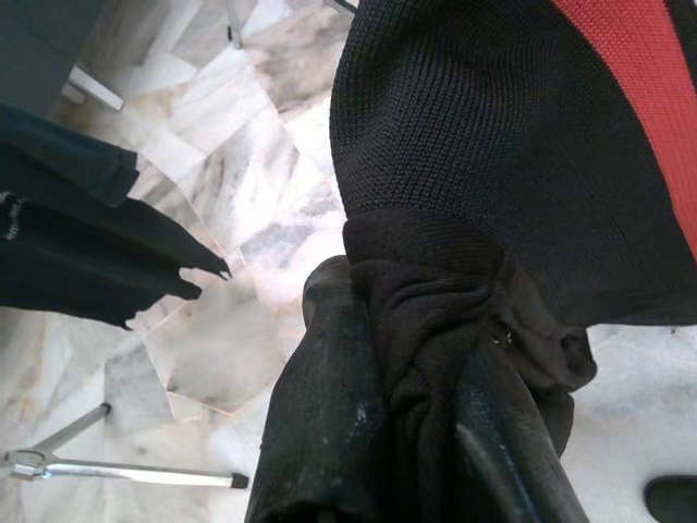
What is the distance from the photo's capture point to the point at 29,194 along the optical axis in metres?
0.528

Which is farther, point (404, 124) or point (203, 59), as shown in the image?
point (203, 59)

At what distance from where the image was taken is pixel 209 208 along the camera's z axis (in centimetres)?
112.7

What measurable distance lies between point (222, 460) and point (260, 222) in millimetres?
526

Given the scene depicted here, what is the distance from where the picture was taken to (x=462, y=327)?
0.062 m

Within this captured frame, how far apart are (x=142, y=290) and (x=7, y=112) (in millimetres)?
446

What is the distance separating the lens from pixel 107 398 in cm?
109.7

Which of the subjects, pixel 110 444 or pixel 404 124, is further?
pixel 110 444

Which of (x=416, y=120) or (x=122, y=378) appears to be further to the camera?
(x=122, y=378)

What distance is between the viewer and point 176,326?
1063 millimetres

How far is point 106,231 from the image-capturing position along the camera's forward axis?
636 mm

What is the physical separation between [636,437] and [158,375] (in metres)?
0.966

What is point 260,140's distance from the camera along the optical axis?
111.5 cm

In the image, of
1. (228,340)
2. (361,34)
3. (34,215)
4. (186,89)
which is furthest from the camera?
(186,89)

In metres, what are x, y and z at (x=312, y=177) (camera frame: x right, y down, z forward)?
(-0.092, -0.202, 1.015)

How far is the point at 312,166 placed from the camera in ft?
3.358

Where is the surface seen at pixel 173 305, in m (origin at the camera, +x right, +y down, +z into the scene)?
(-0.443, 0.102, 1.086)

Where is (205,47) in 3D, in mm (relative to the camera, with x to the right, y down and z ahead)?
(-446, -659, 1319)

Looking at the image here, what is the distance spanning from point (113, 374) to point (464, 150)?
1.243 m

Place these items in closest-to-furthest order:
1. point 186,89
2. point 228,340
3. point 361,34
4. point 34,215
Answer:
point 361,34 → point 34,215 → point 228,340 → point 186,89

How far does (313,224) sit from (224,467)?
1.785 ft

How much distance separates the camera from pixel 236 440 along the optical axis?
35.91 inches

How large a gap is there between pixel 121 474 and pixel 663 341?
91.4 centimetres
